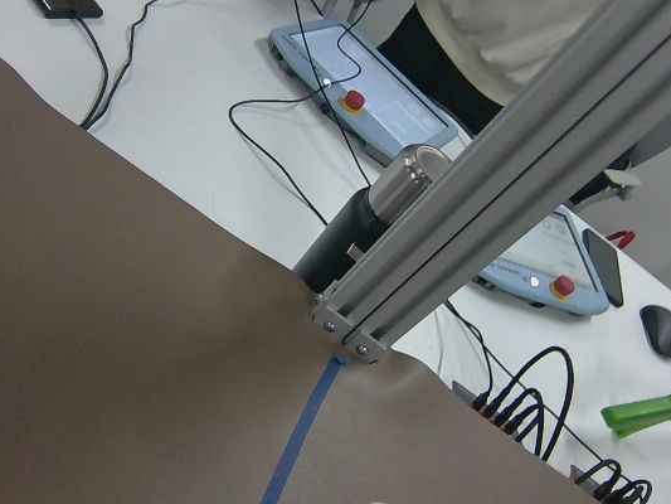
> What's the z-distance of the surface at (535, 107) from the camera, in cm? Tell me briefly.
I'd estimate 32.4 cm.
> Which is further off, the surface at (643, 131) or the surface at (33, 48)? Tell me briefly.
The surface at (33, 48), it's more distant.
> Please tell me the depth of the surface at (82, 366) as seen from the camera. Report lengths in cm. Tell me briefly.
Around 35.6 cm.
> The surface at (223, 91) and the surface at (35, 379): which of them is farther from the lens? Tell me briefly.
The farther one is the surface at (223, 91).
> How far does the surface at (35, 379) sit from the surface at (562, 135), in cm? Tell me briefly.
Straight line: 33.1 cm.
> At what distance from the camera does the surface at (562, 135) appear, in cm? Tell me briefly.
That's 32.8 cm.
